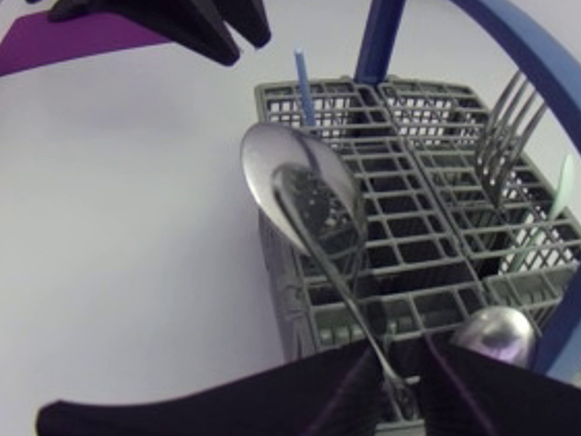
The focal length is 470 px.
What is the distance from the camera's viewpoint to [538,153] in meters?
0.458

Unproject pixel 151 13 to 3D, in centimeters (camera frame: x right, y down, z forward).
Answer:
(-7.3, -9.9, 21.1)

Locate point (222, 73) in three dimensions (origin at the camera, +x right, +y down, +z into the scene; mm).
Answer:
(-87, -169, 540)

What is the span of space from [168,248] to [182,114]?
18.2cm

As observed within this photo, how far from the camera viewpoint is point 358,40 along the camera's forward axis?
0.636 metres

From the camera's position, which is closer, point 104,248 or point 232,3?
point 232,3

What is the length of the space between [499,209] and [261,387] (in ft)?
0.623

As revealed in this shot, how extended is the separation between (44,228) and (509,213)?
0.347 meters

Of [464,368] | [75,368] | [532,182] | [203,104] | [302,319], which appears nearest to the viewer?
[464,368]

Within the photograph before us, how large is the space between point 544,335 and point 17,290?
0.343 metres

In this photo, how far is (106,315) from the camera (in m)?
0.302

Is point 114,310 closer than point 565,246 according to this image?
No

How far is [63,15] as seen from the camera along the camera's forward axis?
2.160ft

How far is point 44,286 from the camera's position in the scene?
31.5cm

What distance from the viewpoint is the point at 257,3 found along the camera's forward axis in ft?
0.747

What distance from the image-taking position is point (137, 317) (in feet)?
0.992

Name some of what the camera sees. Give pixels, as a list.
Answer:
- spoon (298,207)

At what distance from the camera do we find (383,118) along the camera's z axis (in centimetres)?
26.1
